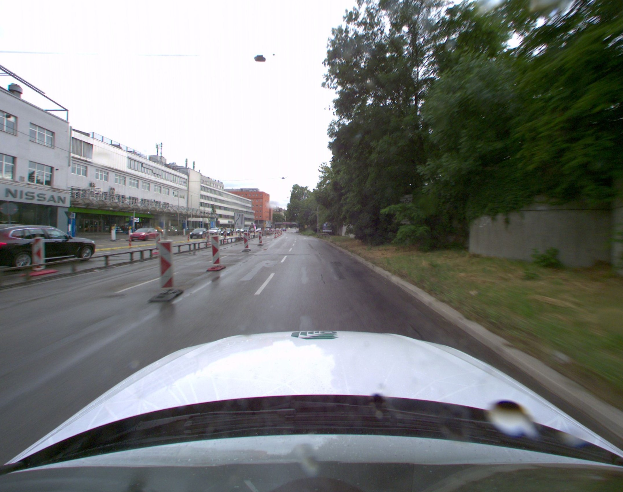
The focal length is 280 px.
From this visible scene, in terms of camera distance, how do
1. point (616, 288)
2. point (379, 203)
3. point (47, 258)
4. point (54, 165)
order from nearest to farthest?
point (616, 288) → point (47, 258) → point (379, 203) → point (54, 165)

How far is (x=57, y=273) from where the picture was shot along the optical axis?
997cm

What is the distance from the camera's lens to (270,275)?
908 centimetres

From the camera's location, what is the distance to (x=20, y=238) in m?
10.6

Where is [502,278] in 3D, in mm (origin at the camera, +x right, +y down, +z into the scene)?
(4246, 693, 6273)

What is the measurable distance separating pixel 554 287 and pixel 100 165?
64.3 m

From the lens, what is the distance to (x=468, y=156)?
338 inches

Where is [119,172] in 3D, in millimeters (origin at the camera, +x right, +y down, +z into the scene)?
(-38445, -14621, 54895)

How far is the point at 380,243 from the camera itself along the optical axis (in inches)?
725

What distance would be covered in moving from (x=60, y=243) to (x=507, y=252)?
14.8 meters

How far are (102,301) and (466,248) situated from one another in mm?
11900

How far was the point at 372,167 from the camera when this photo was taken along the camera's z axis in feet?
48.1

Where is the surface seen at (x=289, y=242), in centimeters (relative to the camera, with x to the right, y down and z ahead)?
(-223, -40, 2847)

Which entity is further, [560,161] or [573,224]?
[573,224]

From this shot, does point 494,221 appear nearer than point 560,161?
No

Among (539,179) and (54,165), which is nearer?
(539,179)

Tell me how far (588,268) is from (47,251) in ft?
52.6

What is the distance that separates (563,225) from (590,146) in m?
2.57

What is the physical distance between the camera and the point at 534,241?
7.78m

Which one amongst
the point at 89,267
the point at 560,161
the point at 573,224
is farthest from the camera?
the point at 89,267

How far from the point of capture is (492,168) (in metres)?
8.81

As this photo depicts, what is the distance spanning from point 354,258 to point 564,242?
8.06m

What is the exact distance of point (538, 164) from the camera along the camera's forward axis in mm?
7602
